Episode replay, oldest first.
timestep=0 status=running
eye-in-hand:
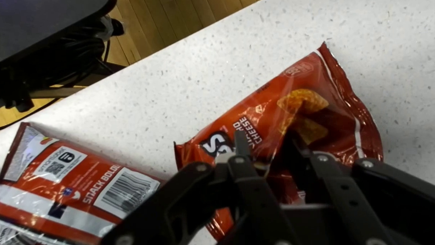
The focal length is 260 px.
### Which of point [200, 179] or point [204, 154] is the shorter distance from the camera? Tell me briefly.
It looks like point [200, 179] is nearer.

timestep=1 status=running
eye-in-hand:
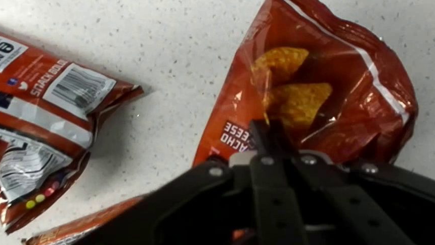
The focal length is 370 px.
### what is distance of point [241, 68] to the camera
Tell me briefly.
The camera is 0.17 m from point [241, 68].

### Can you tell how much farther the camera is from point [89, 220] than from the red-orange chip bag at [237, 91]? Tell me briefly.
Something like 0.12 m.

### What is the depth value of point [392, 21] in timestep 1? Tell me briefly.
I'd say 0.27 m.

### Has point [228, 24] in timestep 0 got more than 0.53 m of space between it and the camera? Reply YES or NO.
NO

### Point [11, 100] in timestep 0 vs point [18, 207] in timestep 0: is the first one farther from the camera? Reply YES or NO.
YES

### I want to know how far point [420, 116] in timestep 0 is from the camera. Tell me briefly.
0.21 m, roughly.

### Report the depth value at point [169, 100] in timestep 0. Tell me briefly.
Its depth is about 0.23 m.

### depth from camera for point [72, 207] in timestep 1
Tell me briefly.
0.31 m, roughly.

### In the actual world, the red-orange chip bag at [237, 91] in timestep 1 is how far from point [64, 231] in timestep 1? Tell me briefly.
approx 0.21 m

